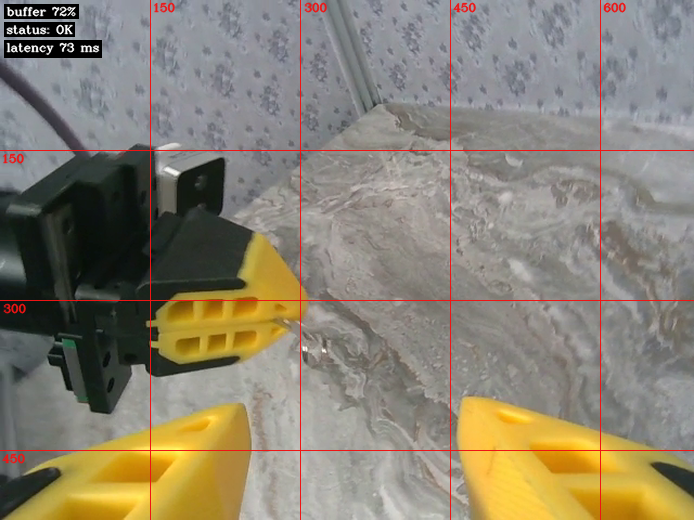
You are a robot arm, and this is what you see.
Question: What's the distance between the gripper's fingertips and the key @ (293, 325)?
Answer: around 10.1 centimetres

